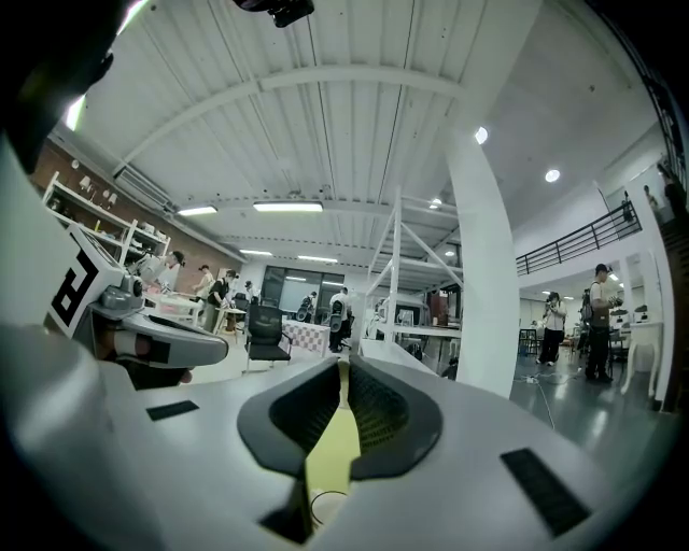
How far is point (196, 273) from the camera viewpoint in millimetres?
3851

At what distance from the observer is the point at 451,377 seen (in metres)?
1.159

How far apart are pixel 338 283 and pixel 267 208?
294.1 centimetres

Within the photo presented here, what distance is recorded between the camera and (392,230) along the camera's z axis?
1.416m

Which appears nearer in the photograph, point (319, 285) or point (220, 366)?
point (220, 366)

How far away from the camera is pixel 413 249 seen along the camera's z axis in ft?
5.704

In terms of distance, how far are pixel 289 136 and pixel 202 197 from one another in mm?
2723

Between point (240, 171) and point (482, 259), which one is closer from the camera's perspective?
point (482, 259)

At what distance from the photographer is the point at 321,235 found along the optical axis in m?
4.047

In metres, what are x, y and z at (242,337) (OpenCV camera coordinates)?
(-2.599, 1.535, 3.572)

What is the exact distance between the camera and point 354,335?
5.170 metres

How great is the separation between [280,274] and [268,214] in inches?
74.89

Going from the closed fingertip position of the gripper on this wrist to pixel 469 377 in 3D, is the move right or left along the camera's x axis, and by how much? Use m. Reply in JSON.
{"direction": "right", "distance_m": 0.645}

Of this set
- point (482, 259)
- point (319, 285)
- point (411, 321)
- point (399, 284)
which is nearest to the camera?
point (482, 259)

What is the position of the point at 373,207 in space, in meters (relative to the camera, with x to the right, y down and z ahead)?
(0.452, -1.155, 2.556)

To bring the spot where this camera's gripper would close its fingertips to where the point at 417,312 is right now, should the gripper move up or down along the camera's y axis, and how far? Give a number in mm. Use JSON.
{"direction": "down", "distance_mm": 231}

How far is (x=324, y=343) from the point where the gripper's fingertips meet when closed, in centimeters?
254.0

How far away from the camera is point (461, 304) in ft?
18.903

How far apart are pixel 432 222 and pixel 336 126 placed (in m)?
1.412

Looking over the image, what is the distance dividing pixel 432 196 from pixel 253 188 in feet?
9.459

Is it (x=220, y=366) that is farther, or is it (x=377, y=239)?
(x=377, y=239)

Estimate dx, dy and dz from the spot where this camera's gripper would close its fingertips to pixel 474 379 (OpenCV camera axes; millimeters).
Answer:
(646, 459, 497)

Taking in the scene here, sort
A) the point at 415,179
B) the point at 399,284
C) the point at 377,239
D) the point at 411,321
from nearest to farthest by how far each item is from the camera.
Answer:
the point at 411,321, the point at 399,284, the point at 415,179, the point at 377,239

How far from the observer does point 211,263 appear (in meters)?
4.292

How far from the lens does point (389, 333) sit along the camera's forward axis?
33.58 inches

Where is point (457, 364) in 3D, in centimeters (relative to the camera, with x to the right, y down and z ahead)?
(102.1, 80.6, 121.8)

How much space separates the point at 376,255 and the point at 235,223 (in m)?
3.892
